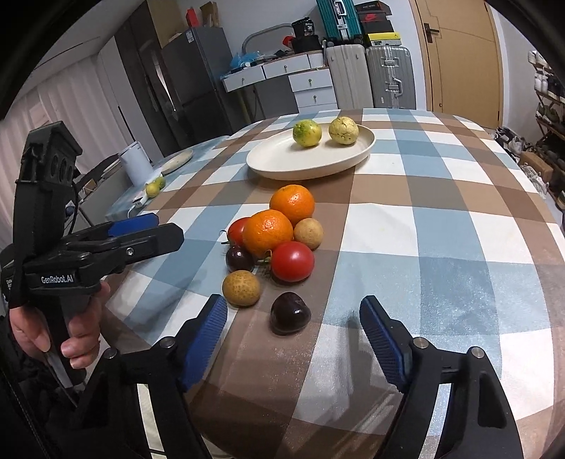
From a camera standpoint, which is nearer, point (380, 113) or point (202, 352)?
point (202, 352)

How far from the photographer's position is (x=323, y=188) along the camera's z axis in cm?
25.2

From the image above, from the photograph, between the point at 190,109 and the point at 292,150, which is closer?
the point at 292,150

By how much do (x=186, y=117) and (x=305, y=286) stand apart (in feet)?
9.093

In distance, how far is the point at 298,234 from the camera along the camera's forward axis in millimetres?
180

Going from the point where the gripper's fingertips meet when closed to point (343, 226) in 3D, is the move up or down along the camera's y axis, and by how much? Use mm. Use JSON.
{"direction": "up", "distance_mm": 53}

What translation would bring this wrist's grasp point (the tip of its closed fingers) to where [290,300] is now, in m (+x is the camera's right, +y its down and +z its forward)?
(-0.003, 0.000, 0.008)

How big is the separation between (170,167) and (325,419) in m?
1.052

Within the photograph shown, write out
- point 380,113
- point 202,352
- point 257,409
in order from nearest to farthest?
point 202,352 → point 257,409 → point 380,113

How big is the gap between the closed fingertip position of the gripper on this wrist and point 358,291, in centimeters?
5.2

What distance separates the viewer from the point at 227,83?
1605 millimetres

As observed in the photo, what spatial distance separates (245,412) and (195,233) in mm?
213

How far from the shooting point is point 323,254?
18.3 centimetres

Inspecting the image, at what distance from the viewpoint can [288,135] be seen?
378mm

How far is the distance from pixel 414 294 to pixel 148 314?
0.243m

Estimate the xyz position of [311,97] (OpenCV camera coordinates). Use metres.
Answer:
(0.163, -1.287, 1.578)

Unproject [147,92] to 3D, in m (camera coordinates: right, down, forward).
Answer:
(-1.981, -2.066, 1.883)

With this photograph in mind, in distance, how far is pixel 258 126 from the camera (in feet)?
1.921

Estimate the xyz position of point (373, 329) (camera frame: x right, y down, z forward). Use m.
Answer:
(0.039, 0.041, 0.094)

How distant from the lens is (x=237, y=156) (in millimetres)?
422

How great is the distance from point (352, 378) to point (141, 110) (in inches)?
143.44

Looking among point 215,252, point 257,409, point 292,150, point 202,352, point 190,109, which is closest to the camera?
point 202,352

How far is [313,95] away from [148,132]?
2562 millimetres

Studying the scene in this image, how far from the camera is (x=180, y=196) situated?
358 millimetres

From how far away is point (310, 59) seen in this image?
1.319m

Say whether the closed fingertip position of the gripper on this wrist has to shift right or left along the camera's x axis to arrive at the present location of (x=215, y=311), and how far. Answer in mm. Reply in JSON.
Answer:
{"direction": "left", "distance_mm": 40}

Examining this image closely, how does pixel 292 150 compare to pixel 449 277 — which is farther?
pixel 292 150
